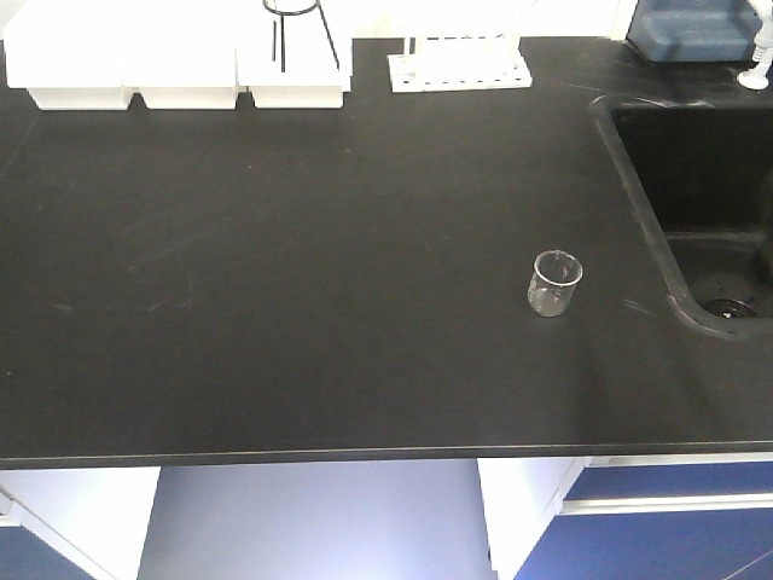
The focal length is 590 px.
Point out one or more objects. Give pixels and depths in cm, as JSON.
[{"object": "small clear glass beaker", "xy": [554, 277], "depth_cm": 63.4}, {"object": "blue plastic container", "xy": [658, 30], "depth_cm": 96.2}]
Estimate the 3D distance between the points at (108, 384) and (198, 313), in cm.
11.5
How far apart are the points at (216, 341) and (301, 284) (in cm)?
11.4
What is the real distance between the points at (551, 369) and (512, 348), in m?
0.043
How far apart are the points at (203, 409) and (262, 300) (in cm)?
14.1
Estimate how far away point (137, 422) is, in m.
0.566
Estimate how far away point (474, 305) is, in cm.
65.5
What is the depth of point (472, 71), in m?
0.935
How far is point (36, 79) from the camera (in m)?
0.836
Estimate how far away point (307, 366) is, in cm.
60.5
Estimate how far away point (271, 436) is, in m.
0.556
